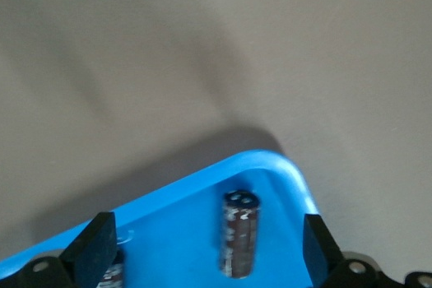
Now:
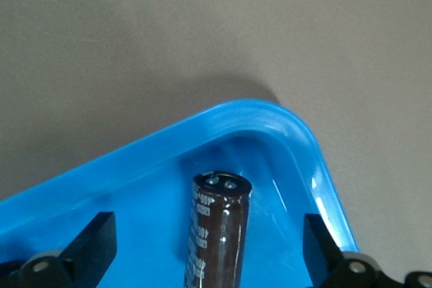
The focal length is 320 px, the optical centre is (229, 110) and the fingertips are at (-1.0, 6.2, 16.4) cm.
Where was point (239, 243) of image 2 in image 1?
[254, 237]
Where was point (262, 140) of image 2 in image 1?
[267, 173]
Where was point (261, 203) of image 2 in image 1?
[269, 211]
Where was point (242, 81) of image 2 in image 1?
[255, 132]
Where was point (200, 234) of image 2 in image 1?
[227, 232]
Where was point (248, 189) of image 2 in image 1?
[258, 203]
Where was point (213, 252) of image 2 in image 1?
[237, 243]
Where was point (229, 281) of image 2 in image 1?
[248, 261]
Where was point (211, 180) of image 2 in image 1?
[235, 197]
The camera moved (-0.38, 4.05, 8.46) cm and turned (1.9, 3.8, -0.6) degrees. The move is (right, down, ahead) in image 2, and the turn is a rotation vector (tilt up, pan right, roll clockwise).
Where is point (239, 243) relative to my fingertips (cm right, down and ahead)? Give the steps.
Same point in image 1: (254, 237)
Lens distortion: small
Corrected for the turn = (254, 237) rotated by (-1.9, -3.8, 0.6) degrees = (232, 249)
Disparity in x = 232 - 239 = -7 px, too small to triangulate
Depth by eye: about 14.8 cm
Right of the camera = (x - centre x) * depth / focal length = (239 - 229) * 14.8 / 320 = 0.5 cm
Down from the camera = (y - centre y) * depth / focal length = (243 - 110) * 14.8 / 320 = 6.2 cm
From the fingertips = (right, down, depth) - fingertips = (0.5, 6.2, 14.8) - (-1.0, 6.2, 16.4) = (1.5, 0.0, -1.6) cm
Between the fingers? yes
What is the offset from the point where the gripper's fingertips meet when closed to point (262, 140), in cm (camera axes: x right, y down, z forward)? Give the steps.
Same point in image 1: (267, 173)
Lens distortion: small
Corrected for the turn = (267, 173) rotated by (-1.9, -3.8, 0.6) degrees = (245, 184)
Disparity in y = 184 - 140 = 44 px
Pixels from centre = 184 - 110 = 74 px
Depth = (focal length * move down - pixels from centre * move ahead) / disparity = (320 * 4.05 - 74 * 8.46) / 44 = (1296 - 626.04) / 44 = 669.96 / 44 = 15.2 cm
Right of the camera = (x - centre x) * depth / focal length = (262 - 229) * 15.2 / 320 = 1.6 cm
Down from the camera = (y - centre y) * depth / focal length = (140 - 110) * 15.2 / 320 = 1.4 cm
From the fingertips = (right, down, depth) - fingertips = (1.6, 1.4, 15.2) - (-1.0, 6.2, 16.4) = (2.6, -4.8, -1.2) cm
Between the fingers? no
